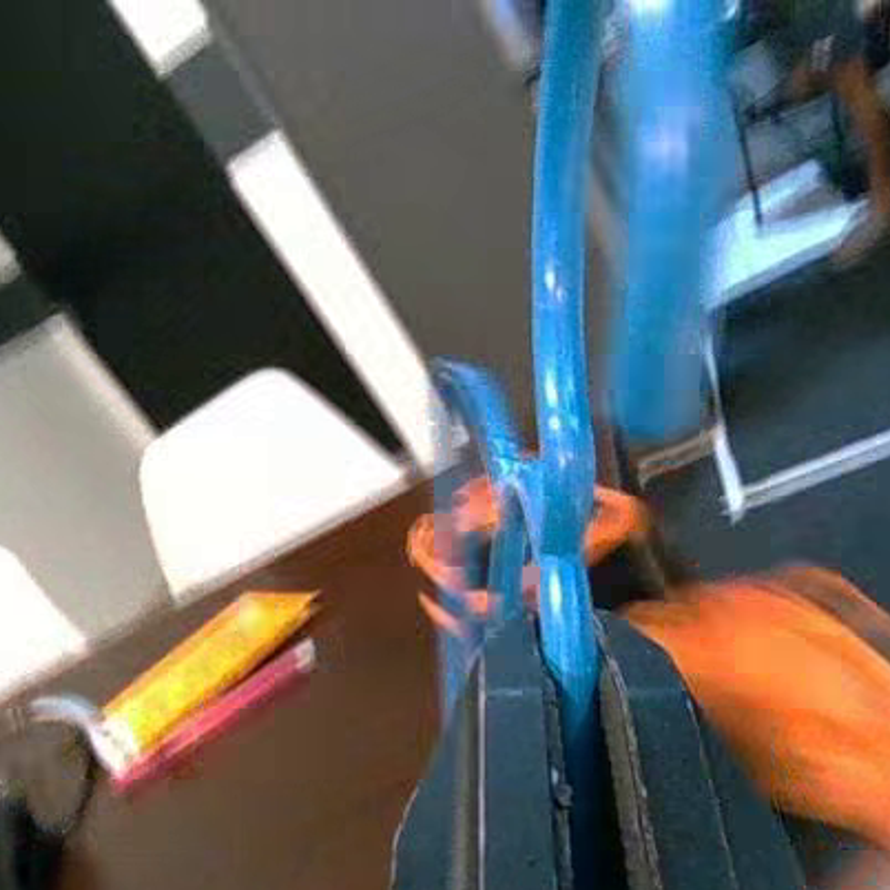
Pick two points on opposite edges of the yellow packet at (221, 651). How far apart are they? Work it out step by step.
True span: about 14.2 cm
Edge pixels: (111, 739), (295, 593)
Span in the image = sqrt((295 - 111)^2 + (739 - 593)^2) = 235 px
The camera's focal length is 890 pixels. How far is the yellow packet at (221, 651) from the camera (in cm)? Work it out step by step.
Depth = focal length * true span / span in the image = 890 * 14.2 / 235 = 53.8 cm
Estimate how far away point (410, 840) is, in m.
0.07
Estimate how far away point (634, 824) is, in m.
0.07
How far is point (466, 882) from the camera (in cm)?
6.8
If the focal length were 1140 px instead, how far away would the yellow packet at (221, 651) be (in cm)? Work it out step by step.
Depth = focal length * true span / span in the image = 1140 * 14.2 / 235 = 68.9 cm
